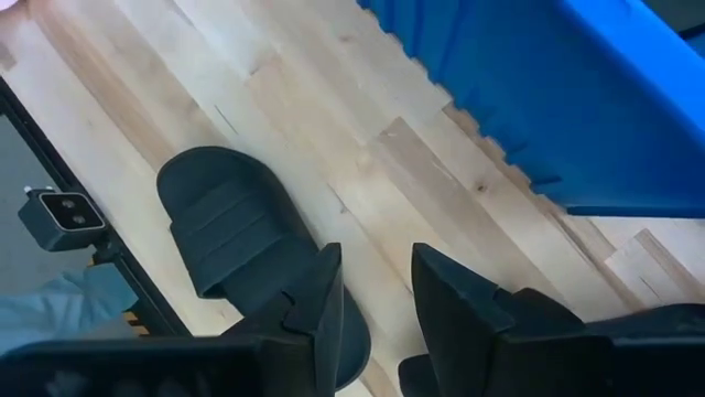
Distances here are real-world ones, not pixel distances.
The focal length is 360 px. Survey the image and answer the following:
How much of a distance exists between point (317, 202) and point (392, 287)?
0.10 m

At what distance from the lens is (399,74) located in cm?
31.9

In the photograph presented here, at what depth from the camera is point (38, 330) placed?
0.93 meters

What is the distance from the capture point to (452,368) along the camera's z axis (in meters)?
0.08

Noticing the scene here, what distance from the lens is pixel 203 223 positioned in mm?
274

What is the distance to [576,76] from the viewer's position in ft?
0.44

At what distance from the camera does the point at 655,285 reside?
284 millimetres

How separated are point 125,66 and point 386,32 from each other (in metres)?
0.26

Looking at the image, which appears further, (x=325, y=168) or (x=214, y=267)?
(x=325, y=168)

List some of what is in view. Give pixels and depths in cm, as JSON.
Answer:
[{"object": "loose black slide", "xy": [226, 238], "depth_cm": 26.7}]

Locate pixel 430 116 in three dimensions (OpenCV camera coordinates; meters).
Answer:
(0.068, -0.070, 0.314)

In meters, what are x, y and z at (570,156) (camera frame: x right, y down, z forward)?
(0.123, -0.023, 0.201)

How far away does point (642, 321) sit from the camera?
275 millimetres

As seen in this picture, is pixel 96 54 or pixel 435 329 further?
pixel 96 54

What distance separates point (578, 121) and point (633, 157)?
27 mm

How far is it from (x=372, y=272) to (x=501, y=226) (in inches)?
4.55

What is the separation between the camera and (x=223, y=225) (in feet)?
0.89

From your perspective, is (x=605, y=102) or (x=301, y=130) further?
(x=301, y=130)
